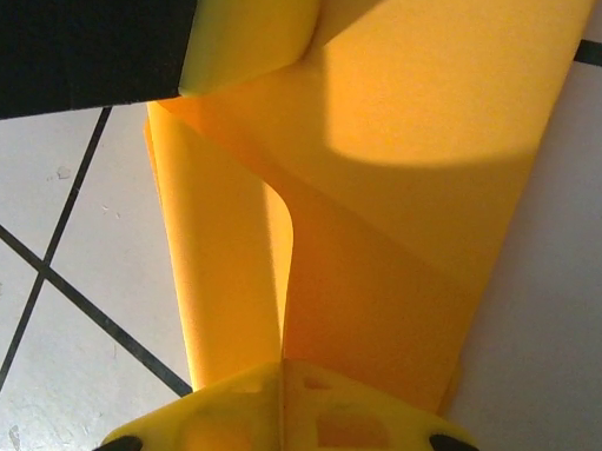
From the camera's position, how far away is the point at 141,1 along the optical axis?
0.07 m

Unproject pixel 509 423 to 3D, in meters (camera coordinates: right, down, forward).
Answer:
(0.036, 0.034, 0.083)

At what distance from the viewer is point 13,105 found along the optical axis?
0.07 m

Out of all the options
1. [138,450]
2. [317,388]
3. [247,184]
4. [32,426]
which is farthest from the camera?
[32,426]

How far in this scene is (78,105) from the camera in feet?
0.25

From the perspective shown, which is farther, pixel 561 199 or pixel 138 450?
pixel 561 199

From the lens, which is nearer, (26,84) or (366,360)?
(26,84)

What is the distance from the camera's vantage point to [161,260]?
121mm

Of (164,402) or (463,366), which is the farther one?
(164,402)

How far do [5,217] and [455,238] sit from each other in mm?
147

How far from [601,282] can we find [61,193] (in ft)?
0.46

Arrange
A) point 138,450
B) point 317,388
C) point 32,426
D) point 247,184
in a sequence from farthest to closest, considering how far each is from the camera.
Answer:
point 32,426 → point 247,184 → point 317,388 → point 138,450

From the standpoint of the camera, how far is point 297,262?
10.1 centimetres

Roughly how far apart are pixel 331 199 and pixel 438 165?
0.02 meters

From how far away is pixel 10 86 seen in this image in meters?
0.07

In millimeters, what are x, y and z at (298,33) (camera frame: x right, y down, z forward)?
(-1, -42, 100)

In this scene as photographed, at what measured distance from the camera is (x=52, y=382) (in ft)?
0.44

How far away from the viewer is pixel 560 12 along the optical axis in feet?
0.27

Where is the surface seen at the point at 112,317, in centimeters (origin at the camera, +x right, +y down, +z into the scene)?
(-5.3, 2.6, 12.7)

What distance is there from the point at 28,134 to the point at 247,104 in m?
0.09

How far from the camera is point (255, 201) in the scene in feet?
0.34

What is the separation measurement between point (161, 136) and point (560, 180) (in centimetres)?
8.6
